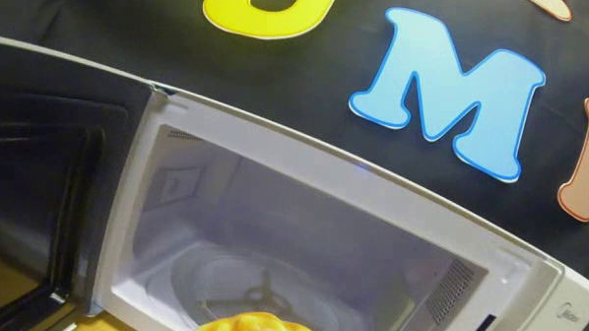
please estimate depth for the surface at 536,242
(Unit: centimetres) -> 47.7 cm
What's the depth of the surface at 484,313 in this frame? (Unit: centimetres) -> 16.5 cm
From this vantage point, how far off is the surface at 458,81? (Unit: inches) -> 20.1 in
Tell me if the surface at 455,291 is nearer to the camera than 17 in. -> yes
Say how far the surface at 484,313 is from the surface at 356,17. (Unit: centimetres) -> 58.5 cm
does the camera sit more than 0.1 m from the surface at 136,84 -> yes
